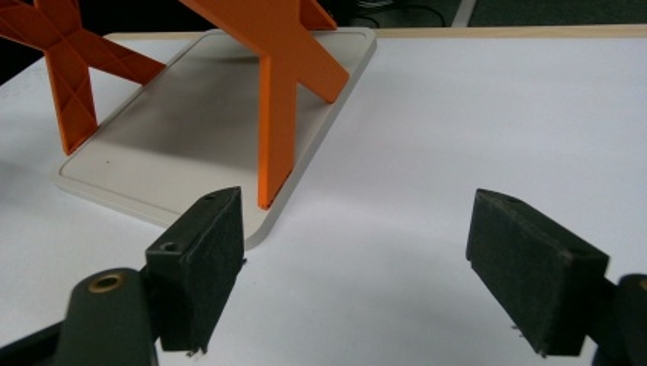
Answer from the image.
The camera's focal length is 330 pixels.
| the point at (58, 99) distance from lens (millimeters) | 301 |
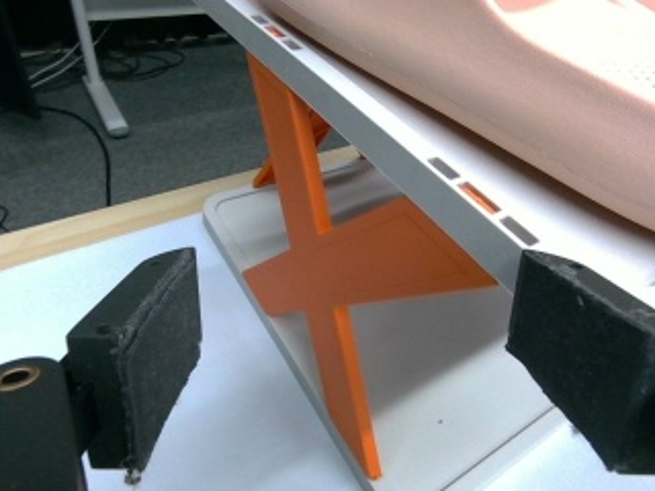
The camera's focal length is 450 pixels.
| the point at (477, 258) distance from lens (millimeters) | 113 |
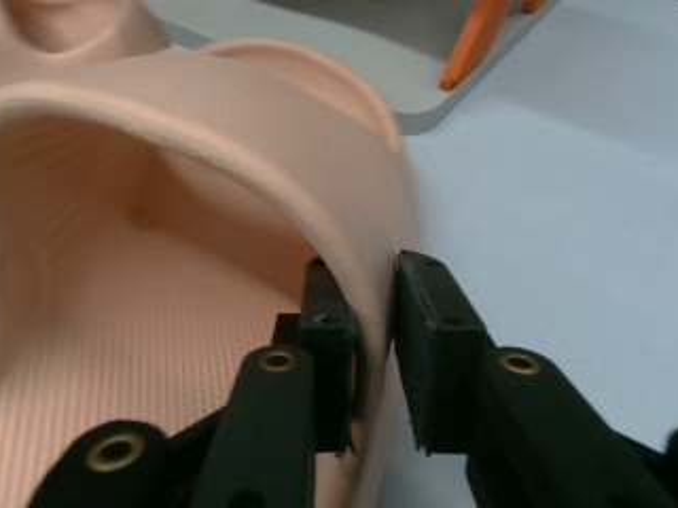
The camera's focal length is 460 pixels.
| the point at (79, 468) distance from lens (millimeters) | 51 |
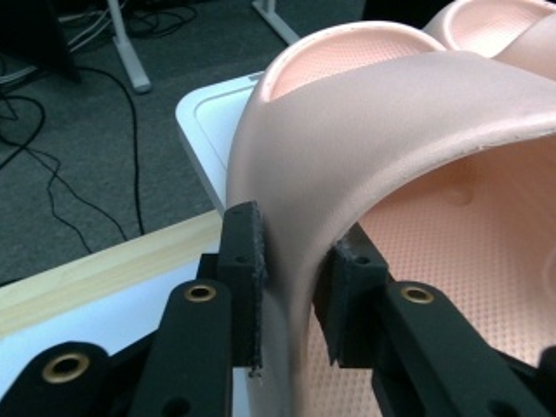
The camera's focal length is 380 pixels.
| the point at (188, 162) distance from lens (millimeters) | 1312 |
